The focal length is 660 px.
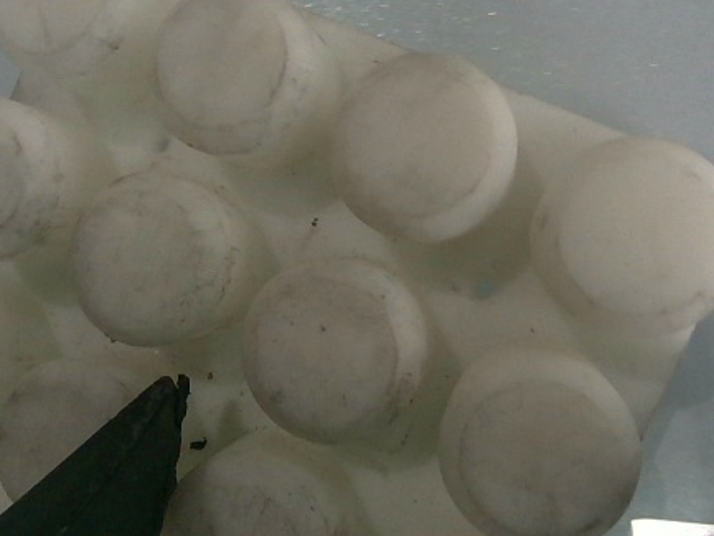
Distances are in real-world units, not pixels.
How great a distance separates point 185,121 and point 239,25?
0.016m

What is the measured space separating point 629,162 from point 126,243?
0.232ft

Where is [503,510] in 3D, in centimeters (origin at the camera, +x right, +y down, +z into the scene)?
(1.8, 3.0, 8.2)

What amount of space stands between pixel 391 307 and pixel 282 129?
29 millimetres

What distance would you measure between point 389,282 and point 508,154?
2.3 centimetres

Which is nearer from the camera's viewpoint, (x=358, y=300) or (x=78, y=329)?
(x=358, y=300)

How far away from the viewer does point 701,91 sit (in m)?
0.108

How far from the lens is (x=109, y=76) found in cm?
10.3

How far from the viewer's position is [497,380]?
0.085m

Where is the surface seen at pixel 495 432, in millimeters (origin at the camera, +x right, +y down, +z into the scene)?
(17, 21, 83)

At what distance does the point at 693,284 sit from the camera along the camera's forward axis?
79mm

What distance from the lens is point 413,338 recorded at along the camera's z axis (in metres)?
0.088

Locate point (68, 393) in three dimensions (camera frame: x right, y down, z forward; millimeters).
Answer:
(-44, 19, 102)

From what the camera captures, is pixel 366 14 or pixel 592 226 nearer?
pixel 592 226

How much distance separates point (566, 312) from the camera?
3.74 inches

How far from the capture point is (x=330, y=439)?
90mm

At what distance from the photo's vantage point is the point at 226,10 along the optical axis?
0.092 m

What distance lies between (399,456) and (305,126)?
2.04 inches

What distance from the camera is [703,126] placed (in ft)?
0.355

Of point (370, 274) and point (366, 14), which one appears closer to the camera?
point (370, 274)
